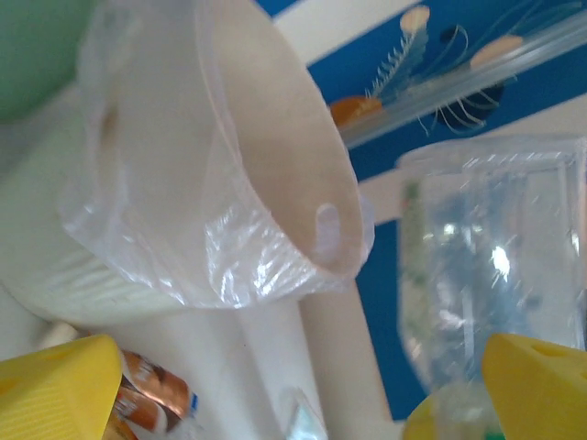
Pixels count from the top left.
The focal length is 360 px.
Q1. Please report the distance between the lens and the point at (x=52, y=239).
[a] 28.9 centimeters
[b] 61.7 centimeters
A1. a

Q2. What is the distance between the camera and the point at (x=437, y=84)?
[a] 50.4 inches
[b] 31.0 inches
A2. b

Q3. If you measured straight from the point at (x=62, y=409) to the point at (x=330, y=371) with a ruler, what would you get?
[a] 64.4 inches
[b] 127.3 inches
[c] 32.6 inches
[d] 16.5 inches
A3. c

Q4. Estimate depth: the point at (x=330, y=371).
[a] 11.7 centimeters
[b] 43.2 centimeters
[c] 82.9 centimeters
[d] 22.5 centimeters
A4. c

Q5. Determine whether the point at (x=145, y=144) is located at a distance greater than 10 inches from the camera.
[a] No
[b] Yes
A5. a

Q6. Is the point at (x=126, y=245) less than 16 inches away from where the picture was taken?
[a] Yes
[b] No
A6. a

